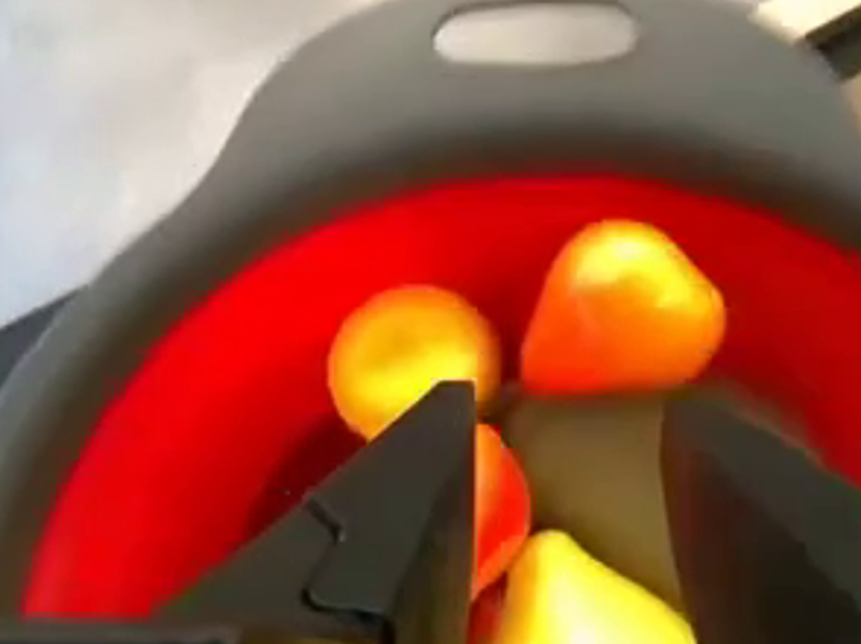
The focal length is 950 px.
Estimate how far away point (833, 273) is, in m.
0.16
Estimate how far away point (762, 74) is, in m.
0.15
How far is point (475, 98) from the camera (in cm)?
15.4
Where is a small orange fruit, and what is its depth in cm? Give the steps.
Location: (414, 341)
Edge pixels: (329, 379), (491, 329)
Apparent span = sqrt((491 - 329)**2 + (379 - 329)**2) = 170 px
Real span ~ 3.0 cm
Depth = focal length * real span / apparent span = 950 * 3.0 / 170 = 16.8 cm
